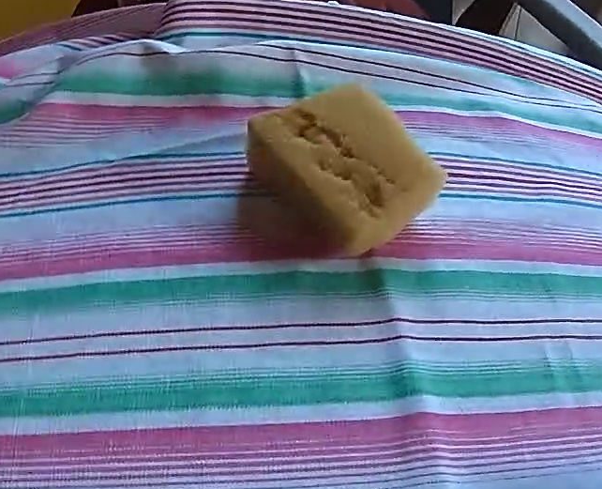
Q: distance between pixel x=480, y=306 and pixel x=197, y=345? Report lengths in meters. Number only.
0.114

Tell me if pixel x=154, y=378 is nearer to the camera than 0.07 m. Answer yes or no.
No

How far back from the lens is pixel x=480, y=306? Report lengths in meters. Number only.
0.225

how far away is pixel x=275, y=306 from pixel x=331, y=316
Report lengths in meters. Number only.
0.021

